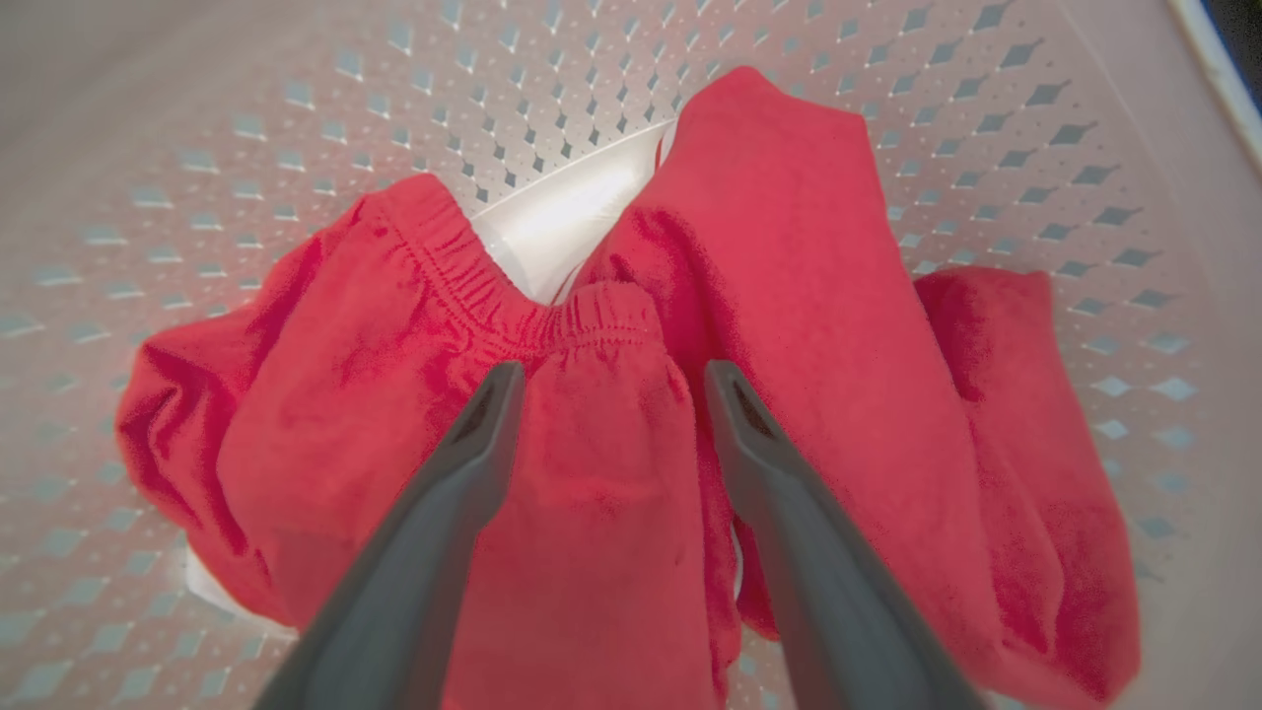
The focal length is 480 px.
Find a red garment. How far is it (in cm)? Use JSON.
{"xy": [751, 238], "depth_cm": 13.0}
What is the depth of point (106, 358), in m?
0.115
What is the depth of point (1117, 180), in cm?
11.9
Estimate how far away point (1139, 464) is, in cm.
12.6
